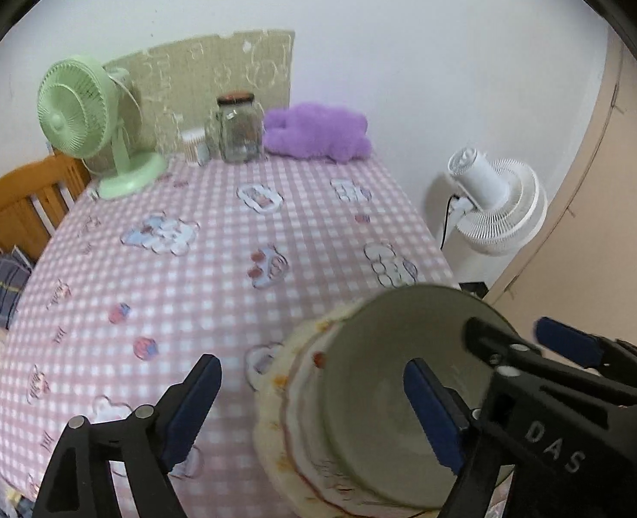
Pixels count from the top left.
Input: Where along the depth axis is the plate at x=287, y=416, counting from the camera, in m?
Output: The plate at x=287, y=416 sits about 0.160 m away.
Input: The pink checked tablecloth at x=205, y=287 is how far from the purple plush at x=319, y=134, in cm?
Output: 37.2 cm or so.
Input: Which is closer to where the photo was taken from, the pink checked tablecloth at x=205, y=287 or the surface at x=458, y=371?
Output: the surface at x=458, y=371
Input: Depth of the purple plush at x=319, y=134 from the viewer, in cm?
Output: Its depth is about 48.9 cm.
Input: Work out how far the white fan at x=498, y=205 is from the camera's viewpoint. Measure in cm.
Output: Close to 53.2 cm.
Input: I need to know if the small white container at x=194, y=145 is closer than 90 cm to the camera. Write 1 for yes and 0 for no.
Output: 1
